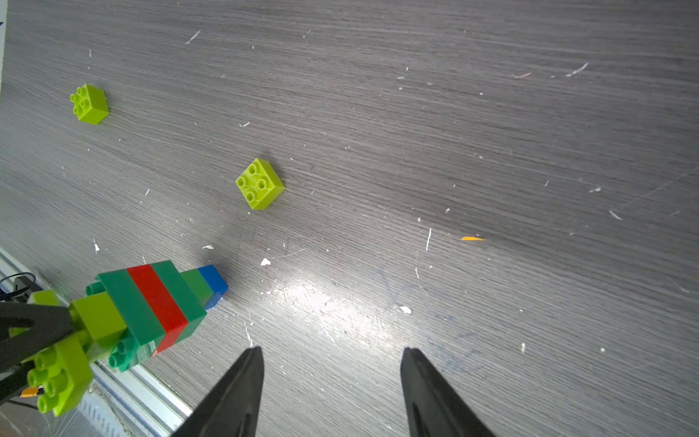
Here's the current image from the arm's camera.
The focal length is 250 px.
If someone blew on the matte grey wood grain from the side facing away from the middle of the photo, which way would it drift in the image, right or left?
left
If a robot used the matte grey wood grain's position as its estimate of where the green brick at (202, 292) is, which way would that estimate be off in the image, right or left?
right
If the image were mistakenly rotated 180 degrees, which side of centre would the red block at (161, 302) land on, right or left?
right
